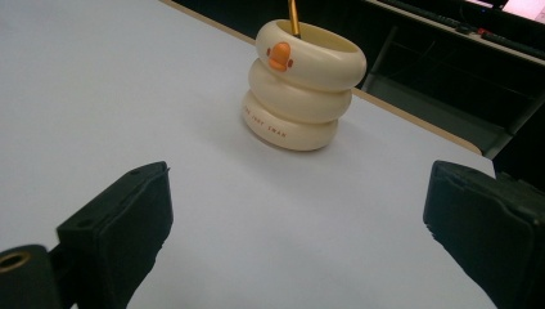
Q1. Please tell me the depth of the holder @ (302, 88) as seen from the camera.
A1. 234 mm

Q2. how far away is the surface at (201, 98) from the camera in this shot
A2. 311 mm

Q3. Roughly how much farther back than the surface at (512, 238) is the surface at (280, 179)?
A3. 179 mm

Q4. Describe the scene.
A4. A cream, ringed cup with an orange beak and a small face stands on a pale tabletop, with a thin golden stick poking out of it. Two dark gripper fingers reach in from the left and right edges. Behind the table it is mostly dark, with a bright pinkish patch in the top right corner.

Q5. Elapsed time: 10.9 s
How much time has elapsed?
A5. 10.9 seconds have elapsed.

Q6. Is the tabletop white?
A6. Yes, the tabletop looks white.

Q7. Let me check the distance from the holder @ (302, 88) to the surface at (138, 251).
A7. 193 mm

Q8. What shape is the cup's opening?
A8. Round

